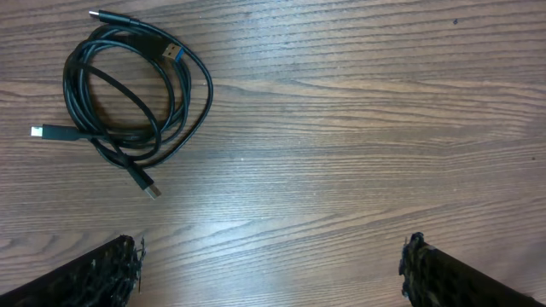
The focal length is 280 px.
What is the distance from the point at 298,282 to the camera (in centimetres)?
38.1

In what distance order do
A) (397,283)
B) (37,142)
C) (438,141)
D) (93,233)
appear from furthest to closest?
(397,283) > (438,141) > (93,233) > (37,142)

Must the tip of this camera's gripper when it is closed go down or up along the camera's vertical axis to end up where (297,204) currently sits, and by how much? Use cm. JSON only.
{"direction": "down", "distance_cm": 2.7}

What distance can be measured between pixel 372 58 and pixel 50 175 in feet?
1.13

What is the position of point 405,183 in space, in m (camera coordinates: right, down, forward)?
(0.167, 0.038, 0.351)

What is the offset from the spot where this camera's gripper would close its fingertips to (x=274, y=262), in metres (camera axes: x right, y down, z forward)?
(0.001, 0.107, 0.266)

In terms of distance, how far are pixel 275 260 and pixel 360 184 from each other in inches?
5.77

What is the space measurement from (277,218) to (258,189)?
47 mm

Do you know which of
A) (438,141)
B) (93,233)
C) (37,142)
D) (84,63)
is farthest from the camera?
(438,141)

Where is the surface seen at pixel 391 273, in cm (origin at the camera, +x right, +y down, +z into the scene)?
(17.2, 17.6, 40.6)

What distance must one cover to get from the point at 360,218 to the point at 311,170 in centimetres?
10.2

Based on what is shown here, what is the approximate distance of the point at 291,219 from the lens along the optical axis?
0.34 m

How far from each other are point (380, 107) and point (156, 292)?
1.156 feet

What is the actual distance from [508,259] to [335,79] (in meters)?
0.42

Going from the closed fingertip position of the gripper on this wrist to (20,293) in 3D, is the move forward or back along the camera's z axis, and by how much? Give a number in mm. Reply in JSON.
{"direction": "back", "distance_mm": 37}

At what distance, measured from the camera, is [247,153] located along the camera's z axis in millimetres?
300

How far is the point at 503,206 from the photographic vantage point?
395 millimetres

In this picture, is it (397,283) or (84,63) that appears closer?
(84,63)

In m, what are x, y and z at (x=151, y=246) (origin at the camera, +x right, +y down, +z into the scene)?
(-0.143, 0.107, 0.321)

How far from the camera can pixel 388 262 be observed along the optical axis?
0.40 meters

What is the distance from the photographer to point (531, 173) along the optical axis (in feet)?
1.25

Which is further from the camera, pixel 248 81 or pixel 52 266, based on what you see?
pixel 52 266

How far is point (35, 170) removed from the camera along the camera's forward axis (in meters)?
0.27

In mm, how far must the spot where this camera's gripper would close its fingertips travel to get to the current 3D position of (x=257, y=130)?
206

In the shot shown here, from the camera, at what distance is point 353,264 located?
1.268ft

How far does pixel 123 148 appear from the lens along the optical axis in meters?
0.28

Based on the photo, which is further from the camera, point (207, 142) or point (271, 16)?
point (207, 142)
